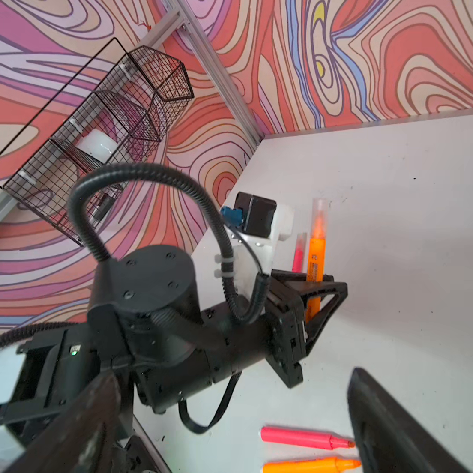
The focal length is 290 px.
To align with the gripper, the pink pen at pixel (x=302, y=438) must be shifted in the image frame to the left.
the way the orange pen at pixel (x=314, y=247) has to move sideways to be horizontally centred in the shot: left.
the on-screen vertical direction for getting the pink pen at pixel (x=302, y=438) to the orange pen at pixel (x=314, y=247) is up
